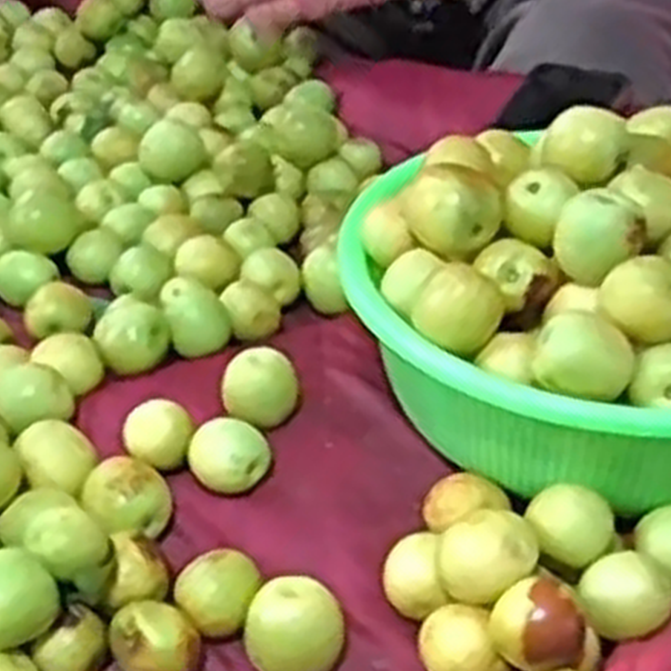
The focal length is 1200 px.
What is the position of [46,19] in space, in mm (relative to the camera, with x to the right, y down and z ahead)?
(-248, -270, 1034)

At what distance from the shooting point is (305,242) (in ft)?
2.54

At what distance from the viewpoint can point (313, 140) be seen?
2.709ft

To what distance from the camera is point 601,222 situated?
53.0 centimetres

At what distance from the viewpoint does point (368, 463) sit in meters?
0.60

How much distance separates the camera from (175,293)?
2.315 ft

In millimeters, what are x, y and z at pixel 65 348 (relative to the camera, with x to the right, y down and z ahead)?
(-144, 7, 634)

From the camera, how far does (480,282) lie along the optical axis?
52.7 centimetres

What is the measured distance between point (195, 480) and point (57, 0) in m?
0.64

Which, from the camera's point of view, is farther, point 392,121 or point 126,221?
point 392,121

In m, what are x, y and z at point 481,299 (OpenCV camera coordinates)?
(0.064, -0.015, 0.527)

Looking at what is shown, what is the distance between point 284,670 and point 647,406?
0.626 ft

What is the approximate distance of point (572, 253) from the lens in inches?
21.18

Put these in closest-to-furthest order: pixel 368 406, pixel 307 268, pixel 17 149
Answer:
pixel 368 406 < pixel 307 268 < pixel 17 149

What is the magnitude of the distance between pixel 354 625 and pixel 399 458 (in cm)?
9.9

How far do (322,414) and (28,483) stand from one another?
0.16 metres

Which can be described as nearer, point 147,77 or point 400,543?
point 400,543

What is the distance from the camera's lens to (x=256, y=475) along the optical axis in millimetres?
572

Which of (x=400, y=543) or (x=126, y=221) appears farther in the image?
(x=126, y=221)

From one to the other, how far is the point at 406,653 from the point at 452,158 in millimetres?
235

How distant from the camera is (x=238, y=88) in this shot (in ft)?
3.13

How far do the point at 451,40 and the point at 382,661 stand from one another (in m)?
0.76

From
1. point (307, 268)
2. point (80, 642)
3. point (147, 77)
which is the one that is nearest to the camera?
point (80, 642)
